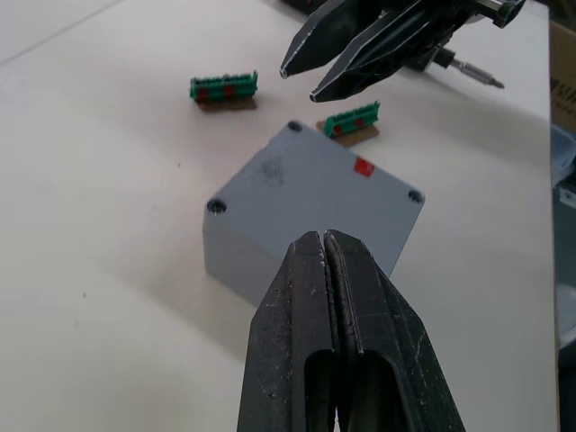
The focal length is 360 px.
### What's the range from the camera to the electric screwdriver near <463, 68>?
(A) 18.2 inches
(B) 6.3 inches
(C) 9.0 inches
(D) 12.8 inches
D

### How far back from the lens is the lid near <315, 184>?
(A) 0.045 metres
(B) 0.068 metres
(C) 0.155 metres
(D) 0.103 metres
C

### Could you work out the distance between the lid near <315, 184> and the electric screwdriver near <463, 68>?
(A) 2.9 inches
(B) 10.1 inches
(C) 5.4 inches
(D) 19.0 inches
B

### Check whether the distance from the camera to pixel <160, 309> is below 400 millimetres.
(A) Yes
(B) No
A

